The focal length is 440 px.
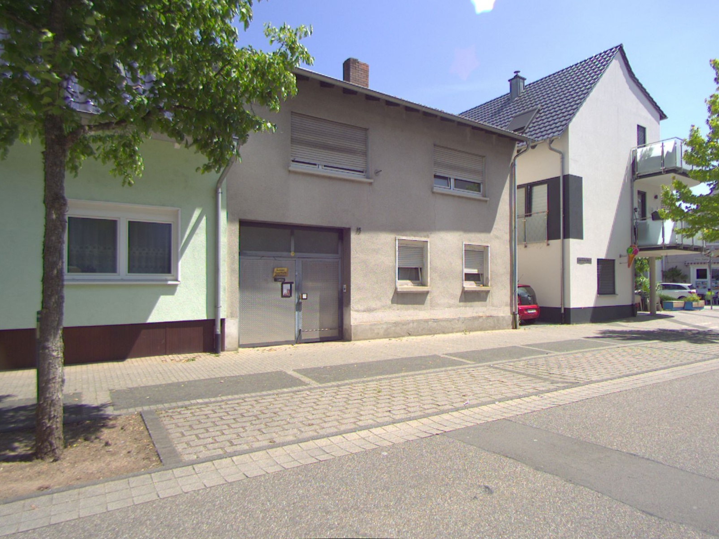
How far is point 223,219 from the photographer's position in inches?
369

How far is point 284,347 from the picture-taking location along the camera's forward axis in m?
9.59

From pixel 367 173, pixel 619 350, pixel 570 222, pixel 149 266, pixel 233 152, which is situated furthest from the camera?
pixel 570 222

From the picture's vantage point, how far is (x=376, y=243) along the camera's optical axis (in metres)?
11.6

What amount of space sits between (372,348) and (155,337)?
14.5 ft

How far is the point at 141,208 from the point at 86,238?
109 cm

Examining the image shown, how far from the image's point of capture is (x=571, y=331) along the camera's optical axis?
43.4 ft

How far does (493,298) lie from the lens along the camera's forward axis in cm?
1420

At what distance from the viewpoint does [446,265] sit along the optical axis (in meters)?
13.1

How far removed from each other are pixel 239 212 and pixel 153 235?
1.75m

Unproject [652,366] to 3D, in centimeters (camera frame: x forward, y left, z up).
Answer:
(808, -531, -169)

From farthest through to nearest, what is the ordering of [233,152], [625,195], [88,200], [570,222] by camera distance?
[625,195] → [570,222] → [88,200] → [233,152]

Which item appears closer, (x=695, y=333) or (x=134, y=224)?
(x=134, y=224)

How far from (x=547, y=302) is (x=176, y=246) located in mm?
13752

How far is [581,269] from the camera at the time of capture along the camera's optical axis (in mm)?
17043

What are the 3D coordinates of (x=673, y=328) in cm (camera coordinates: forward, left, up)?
(1429, -1006, -180)

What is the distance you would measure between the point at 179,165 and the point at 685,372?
9.83m

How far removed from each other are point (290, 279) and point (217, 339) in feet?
7.43

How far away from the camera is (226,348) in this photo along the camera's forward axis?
923 cm

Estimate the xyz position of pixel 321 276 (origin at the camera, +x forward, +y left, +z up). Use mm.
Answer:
(11046, 966, -172)

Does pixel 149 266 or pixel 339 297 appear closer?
pixel 149 266

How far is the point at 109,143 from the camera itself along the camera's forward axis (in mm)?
5768

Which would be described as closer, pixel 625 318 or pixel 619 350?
pixel 619 350
